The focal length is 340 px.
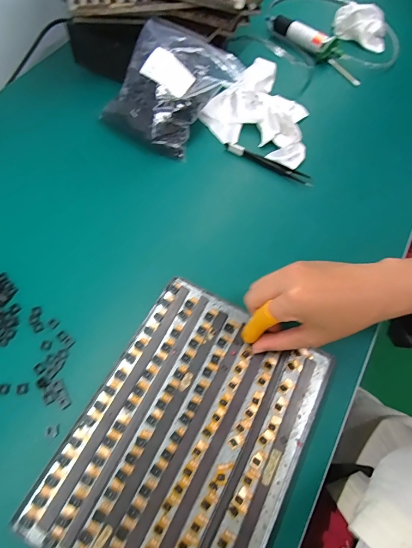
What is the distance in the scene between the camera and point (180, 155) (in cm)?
43.9

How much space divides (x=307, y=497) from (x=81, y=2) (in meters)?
0.601

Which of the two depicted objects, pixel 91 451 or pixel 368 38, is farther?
pixel 368 38

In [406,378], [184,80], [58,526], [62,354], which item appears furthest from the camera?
[406,378]

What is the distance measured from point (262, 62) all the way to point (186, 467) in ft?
1.832

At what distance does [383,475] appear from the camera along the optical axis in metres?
0.242

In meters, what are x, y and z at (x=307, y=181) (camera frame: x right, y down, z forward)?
(0.128, -0.117, 0.425)

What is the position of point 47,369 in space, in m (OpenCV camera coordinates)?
(-0.150, 0.090, 0.318)

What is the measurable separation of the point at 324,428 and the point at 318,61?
537 mm

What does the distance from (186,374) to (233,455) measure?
79 millimetres

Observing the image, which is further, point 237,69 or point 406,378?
point 406,378

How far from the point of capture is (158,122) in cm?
41.5

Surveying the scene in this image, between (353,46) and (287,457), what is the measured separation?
635 millimetres

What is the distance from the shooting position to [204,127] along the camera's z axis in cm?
47.3

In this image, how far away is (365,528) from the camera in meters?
0.207

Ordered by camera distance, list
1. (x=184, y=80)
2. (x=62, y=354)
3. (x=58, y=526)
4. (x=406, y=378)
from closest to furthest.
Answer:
1. (x=58, y=526)
2. (x=62, y=354)
3. (x=184, y=80)
4. (x=406, y=378)

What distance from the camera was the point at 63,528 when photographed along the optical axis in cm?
26.3

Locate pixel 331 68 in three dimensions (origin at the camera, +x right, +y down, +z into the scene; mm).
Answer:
(203, -332, 546)

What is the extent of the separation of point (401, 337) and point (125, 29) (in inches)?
19.87

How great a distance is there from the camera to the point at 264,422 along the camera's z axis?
0.303 m

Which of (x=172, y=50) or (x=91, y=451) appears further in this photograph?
(x=172, y=50)

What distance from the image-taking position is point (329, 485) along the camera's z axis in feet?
1.056

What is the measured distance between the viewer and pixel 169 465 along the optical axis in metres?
0.286
